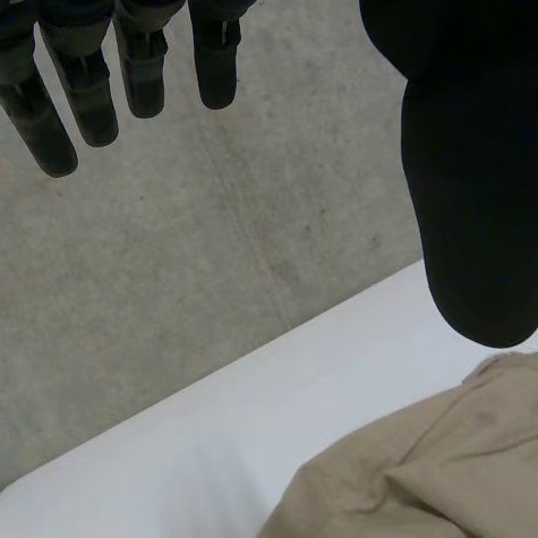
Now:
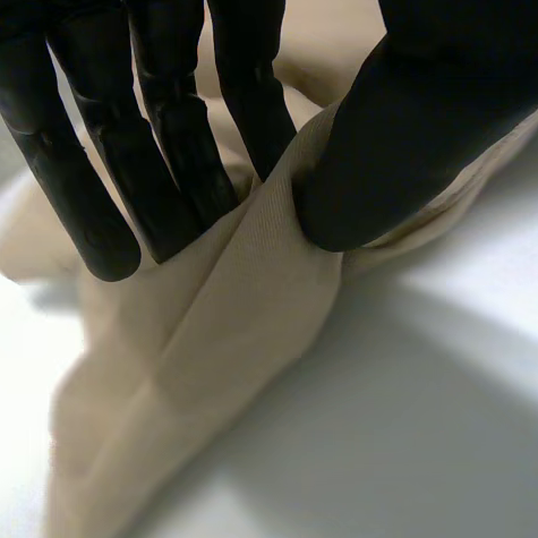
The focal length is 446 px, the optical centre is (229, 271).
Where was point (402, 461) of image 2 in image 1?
out of view
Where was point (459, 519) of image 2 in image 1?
out of view
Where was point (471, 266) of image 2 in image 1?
out of view
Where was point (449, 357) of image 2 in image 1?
out of view
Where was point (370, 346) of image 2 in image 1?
out of view
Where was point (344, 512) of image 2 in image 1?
out of view
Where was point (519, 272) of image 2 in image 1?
out of view
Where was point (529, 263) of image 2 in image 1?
out of view
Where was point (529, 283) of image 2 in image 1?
out of view
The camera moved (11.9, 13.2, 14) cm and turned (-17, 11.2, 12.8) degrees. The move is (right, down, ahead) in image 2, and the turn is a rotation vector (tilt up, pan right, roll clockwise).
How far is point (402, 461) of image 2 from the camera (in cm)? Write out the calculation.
In image 1: out of view, so can't triangulate
Estimated depth ≈ 24.8 cm
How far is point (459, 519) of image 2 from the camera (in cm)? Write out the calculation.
In image 1: out of view, so can't triangulate
Estimated depth ≈ 22.3 cm
